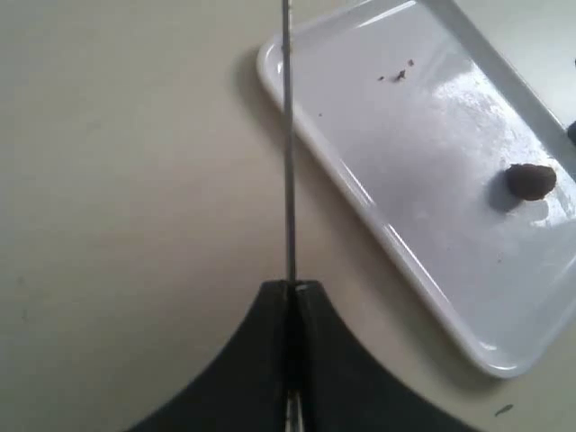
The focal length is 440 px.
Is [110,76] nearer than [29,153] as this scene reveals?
No

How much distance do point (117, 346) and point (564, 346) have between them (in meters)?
0.272

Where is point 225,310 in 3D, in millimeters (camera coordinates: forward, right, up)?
(236, -33, -61)

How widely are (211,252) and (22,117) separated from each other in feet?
0.411

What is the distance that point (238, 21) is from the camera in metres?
0.306

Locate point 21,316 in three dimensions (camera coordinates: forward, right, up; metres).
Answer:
(0.209, -0.124, -0.056)

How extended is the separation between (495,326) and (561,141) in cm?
16.4

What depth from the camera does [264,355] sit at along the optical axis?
8.0 cm

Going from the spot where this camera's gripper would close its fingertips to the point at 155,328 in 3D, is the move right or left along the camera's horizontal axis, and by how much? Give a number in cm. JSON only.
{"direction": "left", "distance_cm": 6.7}

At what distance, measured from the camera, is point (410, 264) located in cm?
26.9

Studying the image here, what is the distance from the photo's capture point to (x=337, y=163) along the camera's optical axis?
11.13 inches

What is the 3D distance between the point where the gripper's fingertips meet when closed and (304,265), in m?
0.138

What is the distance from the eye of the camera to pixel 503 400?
10.37 inches

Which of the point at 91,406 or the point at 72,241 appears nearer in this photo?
the point at 91,406

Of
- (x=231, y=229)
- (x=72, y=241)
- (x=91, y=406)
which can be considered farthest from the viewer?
(x=231, y=229)

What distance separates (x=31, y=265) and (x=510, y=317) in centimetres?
27.7

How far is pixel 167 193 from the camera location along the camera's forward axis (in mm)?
249

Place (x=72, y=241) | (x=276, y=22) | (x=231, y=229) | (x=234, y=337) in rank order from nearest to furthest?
(x=234, y=337) < (x=72, y=241) < (x=231, y=229) < (x=276, y=22)

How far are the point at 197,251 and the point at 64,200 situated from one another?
2.88 inches

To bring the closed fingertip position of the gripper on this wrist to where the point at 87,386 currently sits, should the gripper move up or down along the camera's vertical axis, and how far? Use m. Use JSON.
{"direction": "down", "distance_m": 0.056}

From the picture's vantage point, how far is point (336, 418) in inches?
2.40

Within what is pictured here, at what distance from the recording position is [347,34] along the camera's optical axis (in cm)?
32.7

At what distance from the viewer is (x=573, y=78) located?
0.387 metres

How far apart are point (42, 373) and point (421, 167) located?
0.811ft

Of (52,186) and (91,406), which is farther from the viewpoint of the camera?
(52,186)

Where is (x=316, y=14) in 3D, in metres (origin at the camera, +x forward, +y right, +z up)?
(0.325, 0.022, 0.132)

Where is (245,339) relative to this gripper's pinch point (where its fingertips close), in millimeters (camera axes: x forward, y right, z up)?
(-34, -10, 4)
